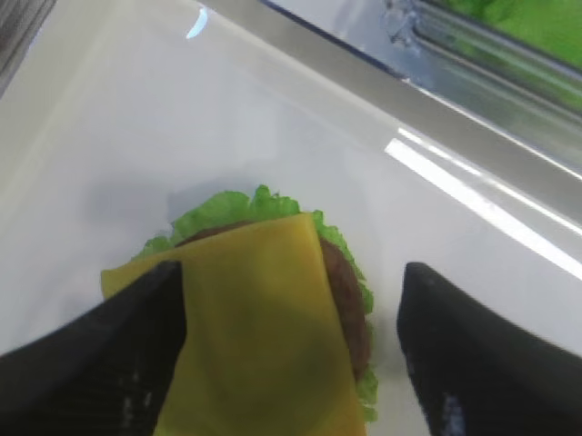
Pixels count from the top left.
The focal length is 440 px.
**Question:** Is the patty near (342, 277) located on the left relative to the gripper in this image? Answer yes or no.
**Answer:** no

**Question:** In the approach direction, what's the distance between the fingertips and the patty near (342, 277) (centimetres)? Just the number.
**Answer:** 3.5

